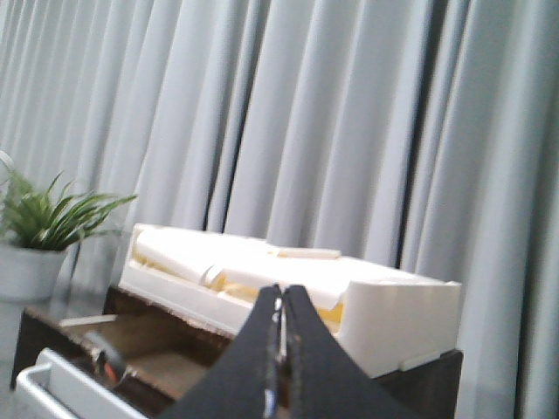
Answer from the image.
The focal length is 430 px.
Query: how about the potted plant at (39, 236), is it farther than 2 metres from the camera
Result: No
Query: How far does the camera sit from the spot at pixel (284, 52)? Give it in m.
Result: ~1.036 metres
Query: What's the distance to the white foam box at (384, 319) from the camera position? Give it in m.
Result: ~0.339 metres
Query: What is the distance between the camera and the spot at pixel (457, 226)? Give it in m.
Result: ~0.799 metres
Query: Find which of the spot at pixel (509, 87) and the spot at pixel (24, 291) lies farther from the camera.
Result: The spot at pixel (24, 291)
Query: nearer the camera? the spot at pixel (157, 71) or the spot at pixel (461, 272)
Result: The spot at pixel (461, 272)
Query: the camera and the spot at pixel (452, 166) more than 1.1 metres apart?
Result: No
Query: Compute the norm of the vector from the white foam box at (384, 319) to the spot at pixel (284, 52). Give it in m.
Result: ~0.833 metres
